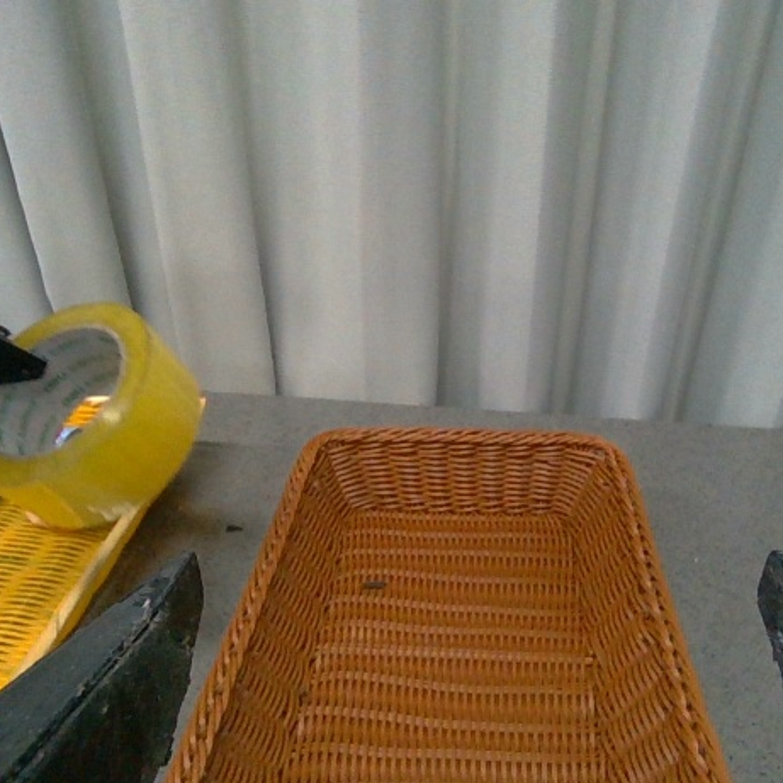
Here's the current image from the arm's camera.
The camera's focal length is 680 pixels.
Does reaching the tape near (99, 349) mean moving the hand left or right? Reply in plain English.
For alignment with the tape near (99, 349), the direction of travel is left.
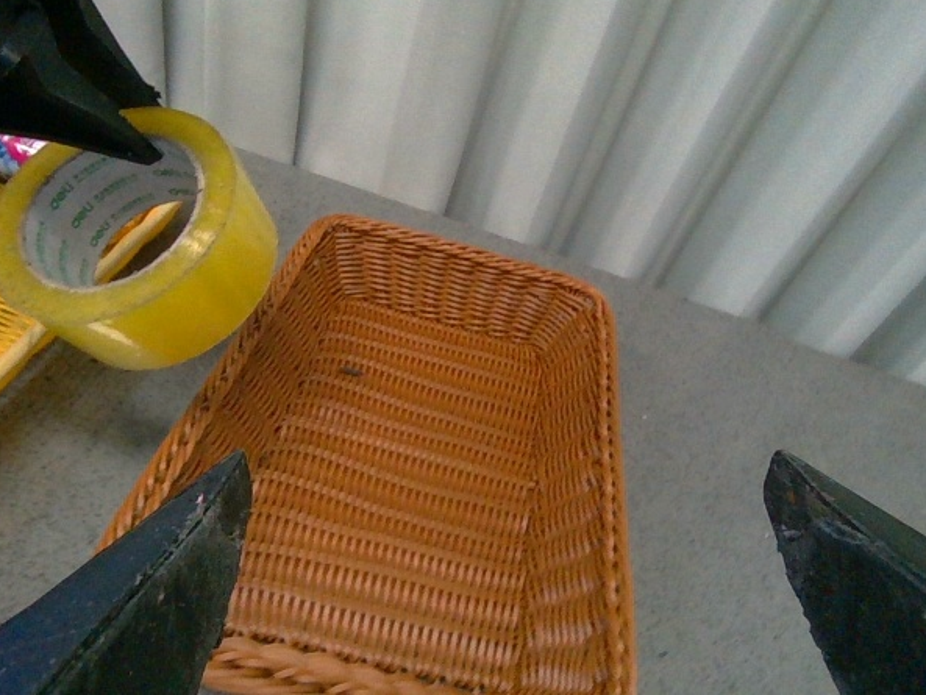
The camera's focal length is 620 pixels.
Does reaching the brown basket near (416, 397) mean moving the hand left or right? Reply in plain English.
For alignment with the brown basket near (416, 397), the direction of travel is left.
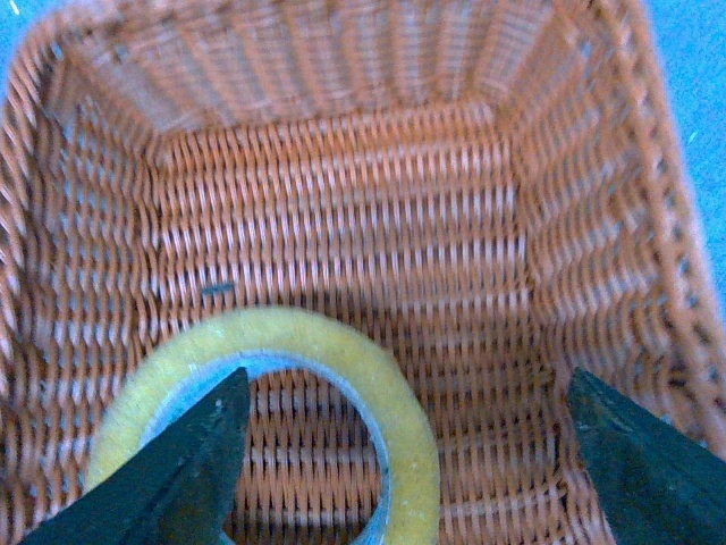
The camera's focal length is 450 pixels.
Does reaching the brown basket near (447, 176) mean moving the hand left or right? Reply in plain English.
For alignment with the brown basket near (447, 176), the direction of travel is right.
